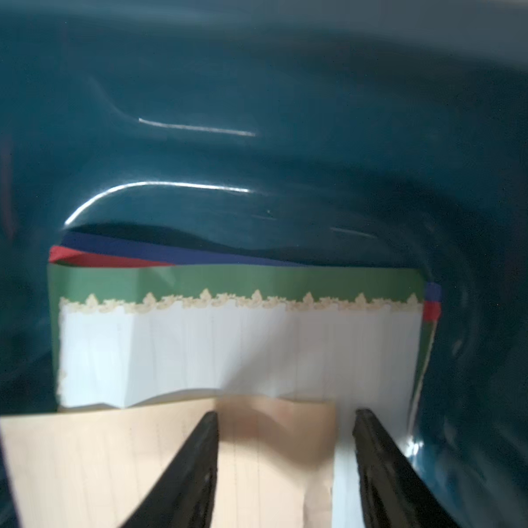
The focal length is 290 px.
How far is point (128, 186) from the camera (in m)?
0.09
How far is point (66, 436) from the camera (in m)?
0.10
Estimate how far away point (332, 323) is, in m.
0.10
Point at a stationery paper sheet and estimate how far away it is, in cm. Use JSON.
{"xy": [86, 463], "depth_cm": 10.1}
